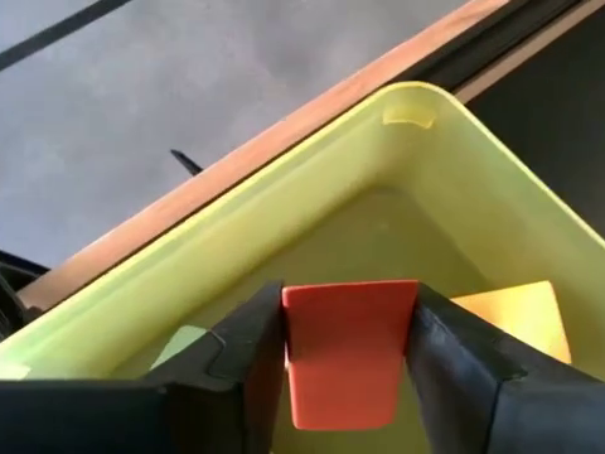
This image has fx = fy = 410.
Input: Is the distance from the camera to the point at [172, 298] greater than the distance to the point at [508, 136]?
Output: No.
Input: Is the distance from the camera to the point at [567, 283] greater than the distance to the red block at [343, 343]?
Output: Yes.
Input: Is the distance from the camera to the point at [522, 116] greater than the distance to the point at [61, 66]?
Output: No.
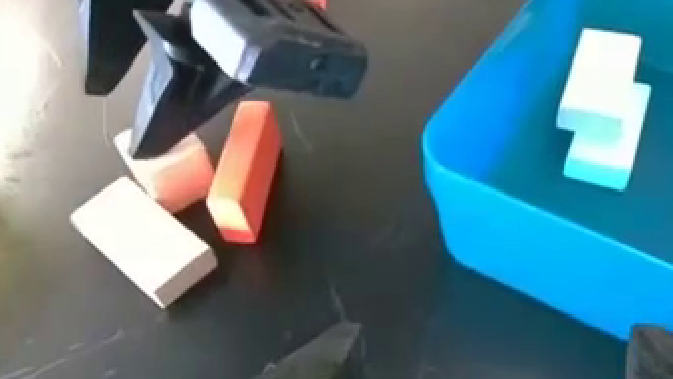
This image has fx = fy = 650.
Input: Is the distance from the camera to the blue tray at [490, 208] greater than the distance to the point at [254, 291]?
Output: No.
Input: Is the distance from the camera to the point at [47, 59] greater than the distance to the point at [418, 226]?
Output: Yes.
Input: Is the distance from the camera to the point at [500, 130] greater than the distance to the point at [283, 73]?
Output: Yes.
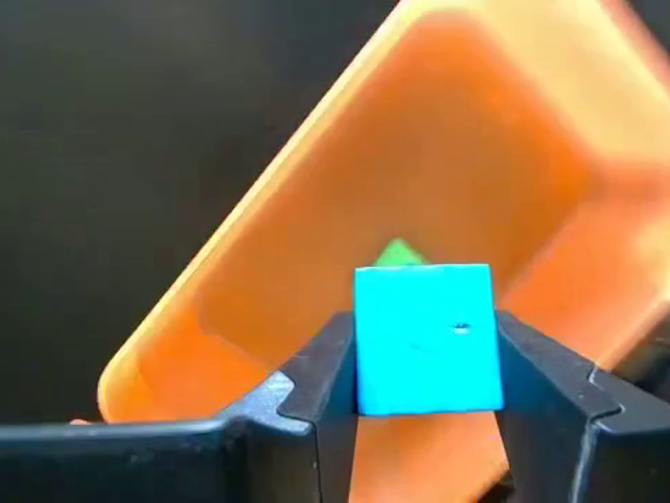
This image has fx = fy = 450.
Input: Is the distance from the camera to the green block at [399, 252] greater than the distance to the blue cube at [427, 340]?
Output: Yes.
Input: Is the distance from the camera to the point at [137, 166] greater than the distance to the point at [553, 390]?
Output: Yes.
